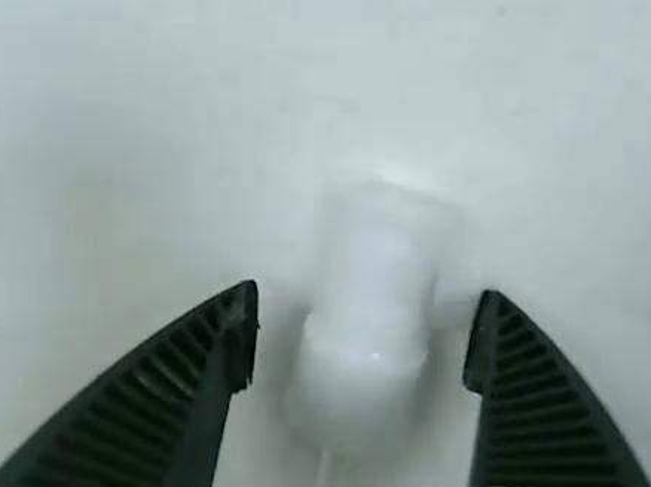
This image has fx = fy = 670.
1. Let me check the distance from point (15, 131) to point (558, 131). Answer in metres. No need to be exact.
about 0.11 metres
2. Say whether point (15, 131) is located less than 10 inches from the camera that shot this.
yes
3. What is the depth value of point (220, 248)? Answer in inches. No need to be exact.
about 6 inches
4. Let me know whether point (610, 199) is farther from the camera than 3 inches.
yes
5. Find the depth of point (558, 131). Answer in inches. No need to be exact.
about 5 inches
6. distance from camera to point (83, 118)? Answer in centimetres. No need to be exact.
about 14 centimetres
